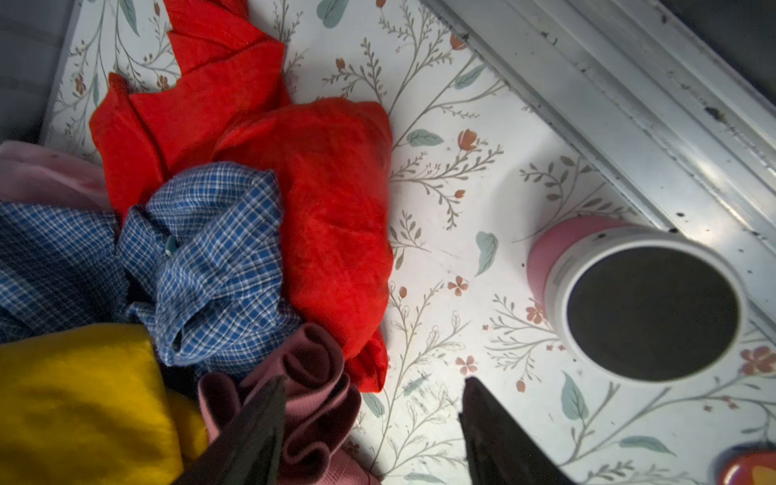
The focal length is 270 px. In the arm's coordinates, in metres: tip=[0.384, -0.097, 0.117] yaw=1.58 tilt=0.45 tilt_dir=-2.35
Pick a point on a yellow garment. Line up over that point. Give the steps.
Yellow garment: at (90, 421)
Going straight down, the gripper lands at: (419, 289)
Error right in the picture ≈ -0.167 m
Error up in the picture ≈ -0.055 m
Picture right, in the arm's axes = (cos(yaw), sin(yaw)) = (cos(1.58), sin(1.58)) = (-0.009, 1.000)
Picture up, in the arm's axes = (-sin(yaw), cos(yaw)) = (-1.000, -0.009)
Move = error right × picture right + error up × picture up = -0.167 × (-0.009, 1.000) + (-0.055) × (-1.000, -0.009) = (0.057, -0.167) m
Goal = tip + move = (0.384, -0.097) + (0.057, -0.167) = (0.441, -0.264) m
Distance to move = √(0.057² + (-0.167)²) = 0.176 m
Lined up already (within 0.02 m)? 0.176 ≥ 0.02, so no
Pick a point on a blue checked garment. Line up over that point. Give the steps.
Blue checked garment: at (214, 312)
Going straight down, the gripper lands at: (419, 289)
Error right in the picture ≈ -0.095 m
Error up in the picture ≈ 0.006 m (measured in the arm's xy plane; from this camera angle, the point appears below the landing spot)
Picture right, in the arm's axes = (cos(yaw), sin(yaw)) = (cos(1.58), sin(1.58)) = (-0.009, 1.000)
Picture up, in the arm's axes = (-sin(yaw), cos(yaw)) = (-1.000, -0.009)
Move = error right × picture right + error up × picture up = -0.095 × (-0.009, 1.000) + 0.006 × (-1.000, -0.009) = (-0.005, -0.095) m
Goal = tip + move = (0.384, -0.097) + (-0.005, -0.095) = (0.379, -0.192) m
Distance to move = √((-0.005)² + (-0.095)²) = 0.095 m
Lined up already (within 0.02 m)? 0.095 ≥ 0.02, so no
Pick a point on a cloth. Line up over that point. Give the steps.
Cloth: at (321, 395)
Going straight down, the gripper lands at: (419, 289)
Error right in the picture ≈ -0.037 m
Error up in the picture ≈ -0.032 m
Picture right, in the arm's axes = (cos(yaw), sin(yaw)) = (cos(1.58), sin(1.58)) = (-0.009, 1.000)
Picture up, in the arm's axes = (-sin(yaw), cos(yaw)) = (-1.000, -0.009)
Move = error right × picture right + error up × picture up = -0.037 × (-0.009, 1.000) + (-0.032) × (-1.000, -0.009) = (0.032, -0.037) m
Goal = tip + move = (0.384, -0.097) + (0.032, -0.037) = (0.416, -0.134) m
Distance to move = √(0.032² + (-0.037)²) = 0.049 m
Lined up already (within 0.02 m)? 0.049 ≥ 0.02, so no
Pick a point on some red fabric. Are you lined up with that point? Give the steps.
Red fabric: at (227, 115)
Going straight down, the gripper lands at: (419, 289)
Error right in the picture ≈ -0.139 m
Error up in the picture ≈ 0.117 m
Picture right, in the arm's axes = (cos(yaw), sin(yaw)) = (cos(1.58), sin(1.58)) = (-0.009, 1.000)
Picture up, in the arm's axes = (-sin(yaw), cos(yaw)) = (-1.000, -0.009)
Move = error right × picture right + error up × picture up = -0.139 × (-0.009, 1.000) + 0.117 × (-1.000, -0.009) = (-0.116, -0.140) m
Goal = tip + move = (0.384, -0.097) + (-0.116, -0.140) = (0.268, -0.237) m
Distance to move = √((-0.116)² + (-0.140)²) = 0.182 m
Lined up (within 0.02 m)? 0.182 ≥ 0.02, so no
